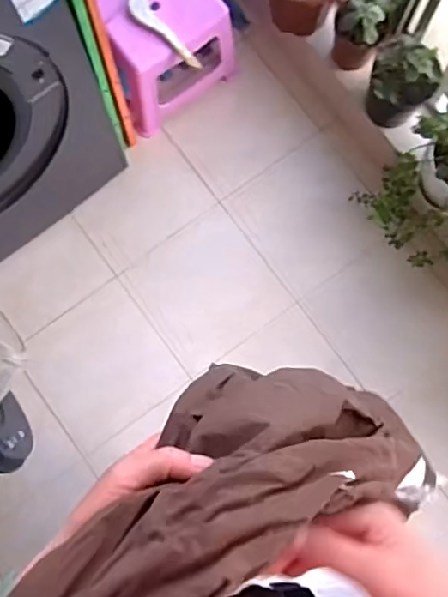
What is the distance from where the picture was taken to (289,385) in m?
0.427

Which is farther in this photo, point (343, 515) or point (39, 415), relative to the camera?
point (39, 415)

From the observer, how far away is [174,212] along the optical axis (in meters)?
1.427

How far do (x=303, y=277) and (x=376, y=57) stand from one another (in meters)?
0.486

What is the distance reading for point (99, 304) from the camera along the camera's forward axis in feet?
4.418

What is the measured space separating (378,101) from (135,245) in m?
0.629

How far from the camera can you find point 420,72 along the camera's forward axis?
46.82 inches

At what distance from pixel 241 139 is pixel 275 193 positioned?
0.147 metres

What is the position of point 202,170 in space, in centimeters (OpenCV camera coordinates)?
(-5.3, -29.8, 141.4)

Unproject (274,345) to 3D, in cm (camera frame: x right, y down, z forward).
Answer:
(11.1, 10.7, 132.3)

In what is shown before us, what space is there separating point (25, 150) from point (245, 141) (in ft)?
1.710

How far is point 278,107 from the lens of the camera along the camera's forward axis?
1375 millimetres

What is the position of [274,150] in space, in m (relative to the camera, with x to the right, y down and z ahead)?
(0.113, -0.333, 1.374)

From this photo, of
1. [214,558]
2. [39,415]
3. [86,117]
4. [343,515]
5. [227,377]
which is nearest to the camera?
[214,558]

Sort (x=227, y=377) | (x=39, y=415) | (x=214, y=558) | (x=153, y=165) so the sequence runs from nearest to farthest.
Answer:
(x=214, y=558) → (x=227, y=377) → (x=39, y=415) → (x=153, y=165)

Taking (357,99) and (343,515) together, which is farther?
(357,99)

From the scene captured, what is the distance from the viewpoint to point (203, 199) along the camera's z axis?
4.644 ft

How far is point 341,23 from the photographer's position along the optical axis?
1.285 m

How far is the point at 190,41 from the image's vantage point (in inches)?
50.17

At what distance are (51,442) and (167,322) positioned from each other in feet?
1.210

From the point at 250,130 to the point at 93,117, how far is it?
38.7 cm

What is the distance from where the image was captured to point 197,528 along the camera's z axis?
1.012ft
